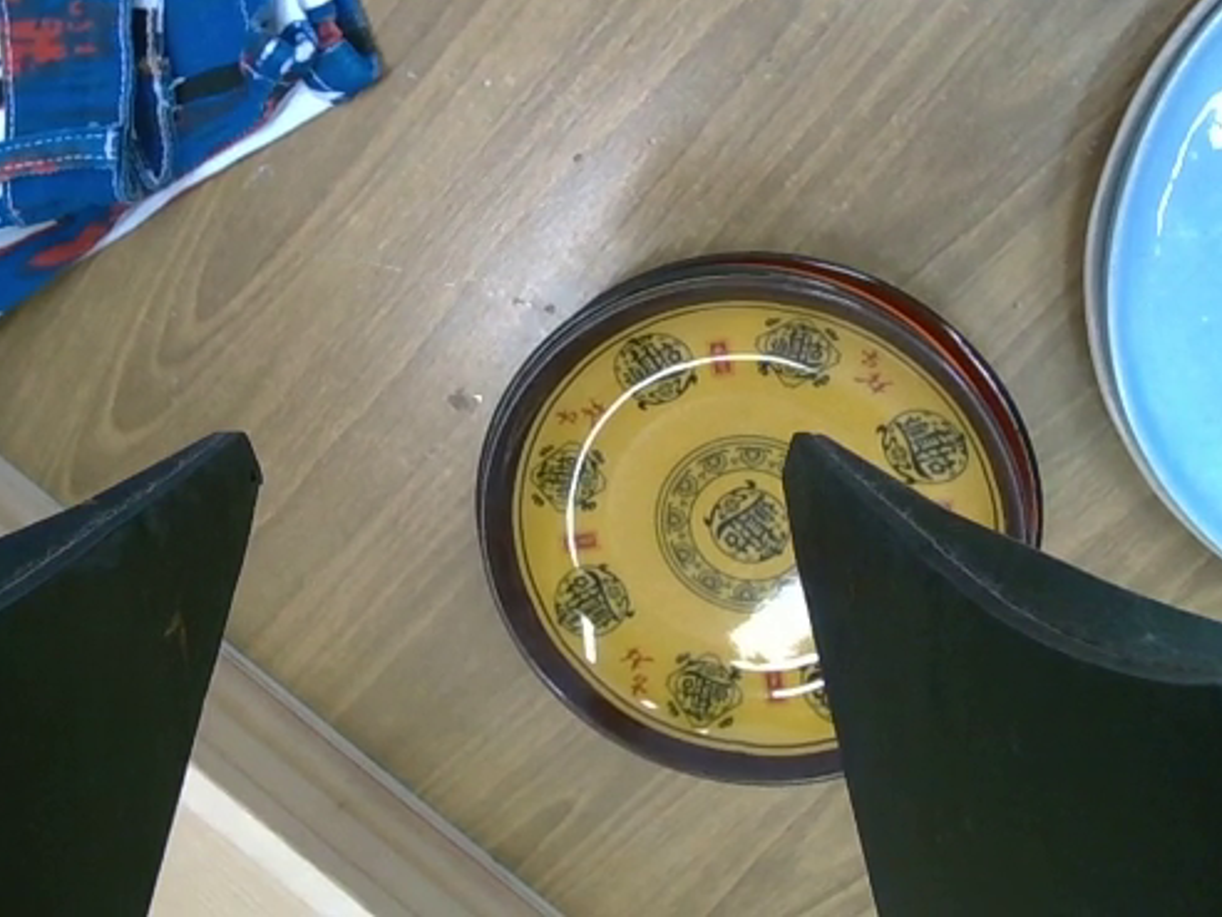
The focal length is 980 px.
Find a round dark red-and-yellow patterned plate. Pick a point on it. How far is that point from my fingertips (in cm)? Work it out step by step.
Where the fingertips would meet: pixel (516, 455), depth: about 14.9 cm
Round dark red-and-yellow patterned plate: pixel (637, 446), depth: about 28.8 cm
Forward = object depth - fingertip depth = 28.8 - 14.9 = 13.9 cm
Right of the fingertips: about 3.0 cm
Down from the fingertips: about 1.5 cm
Total distance = sqrt(forward^2 + right^2 + down^2) = sqrt(13.9^2 + 3.0^2 + 1.5^2) = 14.3 cm
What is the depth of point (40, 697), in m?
0.089
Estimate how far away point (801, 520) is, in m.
0.141
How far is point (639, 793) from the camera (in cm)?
34.1
